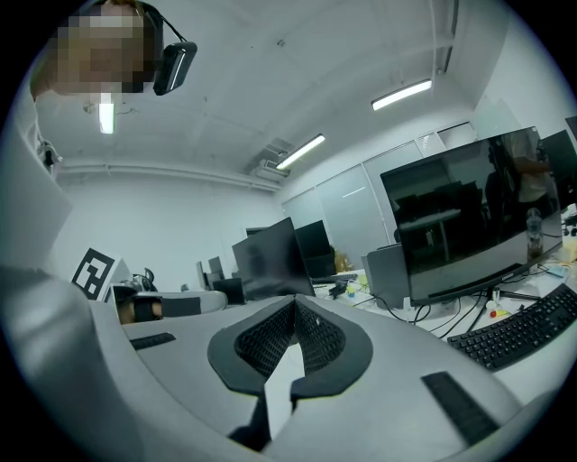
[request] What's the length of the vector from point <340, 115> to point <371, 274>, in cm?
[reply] around 358.6 cm
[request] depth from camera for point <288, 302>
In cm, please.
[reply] around 9.5 cm
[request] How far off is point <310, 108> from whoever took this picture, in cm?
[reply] around 219.2 cm
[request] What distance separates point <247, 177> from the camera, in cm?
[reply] around 295.9 cm
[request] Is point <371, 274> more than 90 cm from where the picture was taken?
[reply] no
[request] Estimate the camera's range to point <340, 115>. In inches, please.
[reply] around 99.7 in
